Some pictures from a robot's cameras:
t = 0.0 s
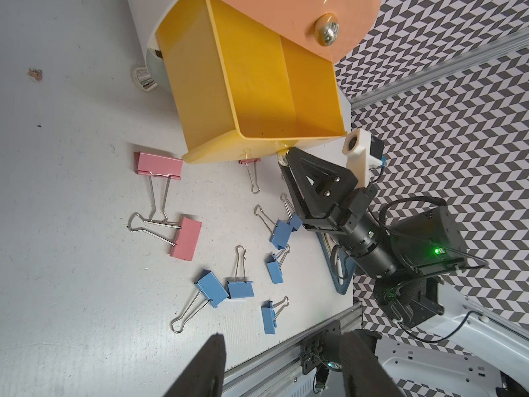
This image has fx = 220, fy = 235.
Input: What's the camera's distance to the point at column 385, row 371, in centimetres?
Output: 6.5 cm.
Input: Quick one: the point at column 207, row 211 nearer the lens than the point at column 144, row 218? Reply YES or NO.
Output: NO.
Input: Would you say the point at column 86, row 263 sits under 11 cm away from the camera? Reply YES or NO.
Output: NO.
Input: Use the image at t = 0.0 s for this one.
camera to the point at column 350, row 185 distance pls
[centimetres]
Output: 26.3 cm.
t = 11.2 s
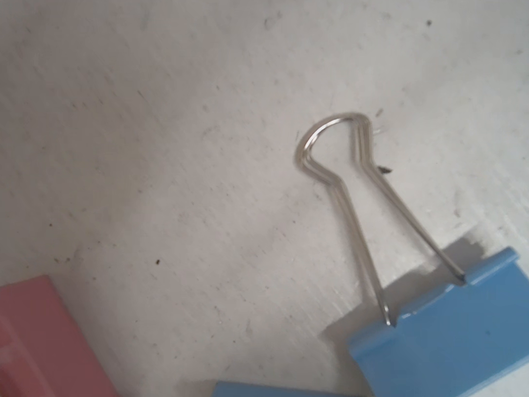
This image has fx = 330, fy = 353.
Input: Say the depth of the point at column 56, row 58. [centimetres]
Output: 10.5 cm.
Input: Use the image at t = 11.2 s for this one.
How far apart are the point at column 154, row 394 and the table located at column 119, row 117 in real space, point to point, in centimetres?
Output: 8.4 cm.
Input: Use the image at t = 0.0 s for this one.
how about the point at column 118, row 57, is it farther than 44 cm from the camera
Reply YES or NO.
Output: NO.
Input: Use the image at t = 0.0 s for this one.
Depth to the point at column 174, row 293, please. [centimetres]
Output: 29.3 cm.
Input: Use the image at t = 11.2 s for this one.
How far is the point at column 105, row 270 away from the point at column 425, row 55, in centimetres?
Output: 11.1 cm.
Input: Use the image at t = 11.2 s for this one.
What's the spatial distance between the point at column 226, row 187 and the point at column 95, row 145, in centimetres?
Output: 4.2 cm.
